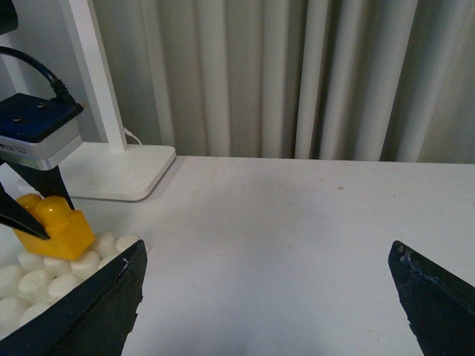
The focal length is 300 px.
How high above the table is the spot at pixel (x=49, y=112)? around 17.5 cm
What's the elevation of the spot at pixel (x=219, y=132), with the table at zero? around 3.4 cm
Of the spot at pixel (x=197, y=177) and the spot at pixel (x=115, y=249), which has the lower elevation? the spot at pixel (x=197, y=177)
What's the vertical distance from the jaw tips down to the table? around 16.7 cm
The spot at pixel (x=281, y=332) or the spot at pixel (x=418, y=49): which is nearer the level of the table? the spot at pixel (x=281, y=332)
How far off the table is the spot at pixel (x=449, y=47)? around 18.4 cm
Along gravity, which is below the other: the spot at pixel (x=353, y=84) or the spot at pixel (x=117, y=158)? the spot at pixel (x=117, y=158)
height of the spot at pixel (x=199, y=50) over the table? around 17.4 cm
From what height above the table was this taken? around 23.8 cm
